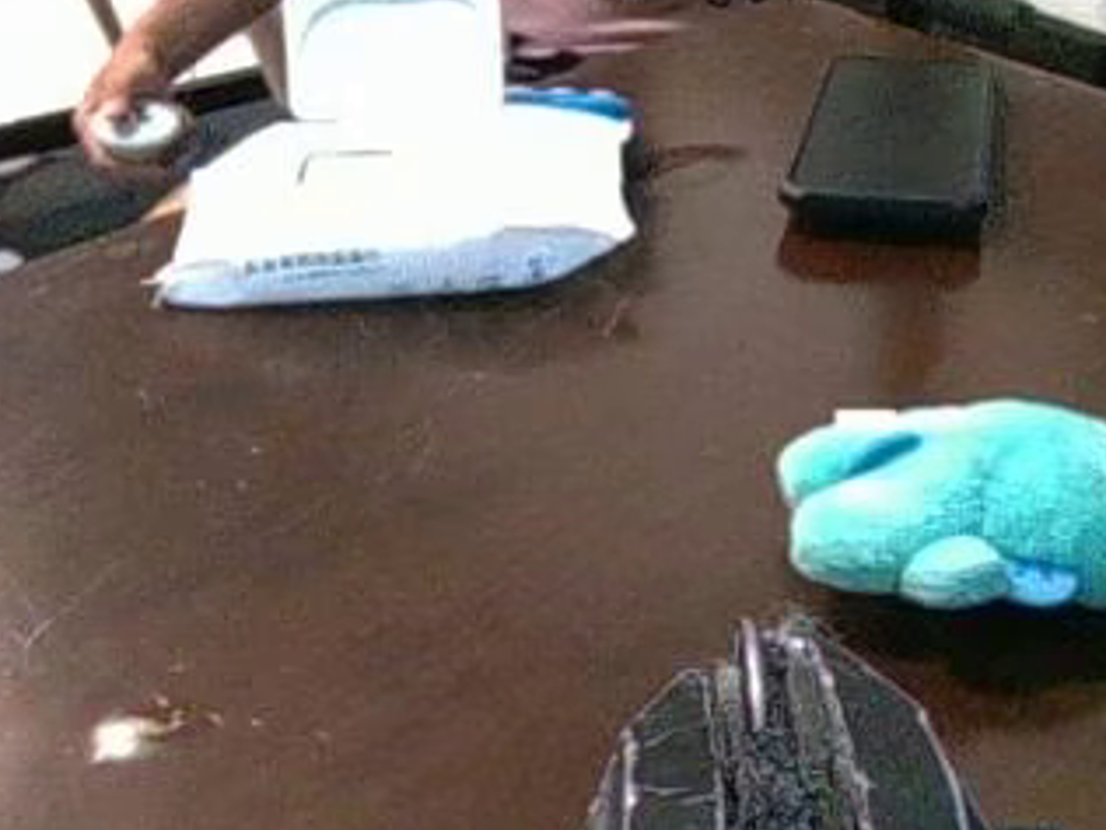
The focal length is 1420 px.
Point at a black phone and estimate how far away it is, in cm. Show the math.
Location: (894, 159)
Opposite edges: (799, 147), (995, 147)
Span in pixels = 995 − 799 = 196 px
Actual span ≈ 7.5 cm
Depth = focal length × actual span / span in pixels = 1420 × 7.5 / 196 = 54.3 cm
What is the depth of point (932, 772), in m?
0.078
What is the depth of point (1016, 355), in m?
0.455
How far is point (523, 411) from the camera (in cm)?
44.3
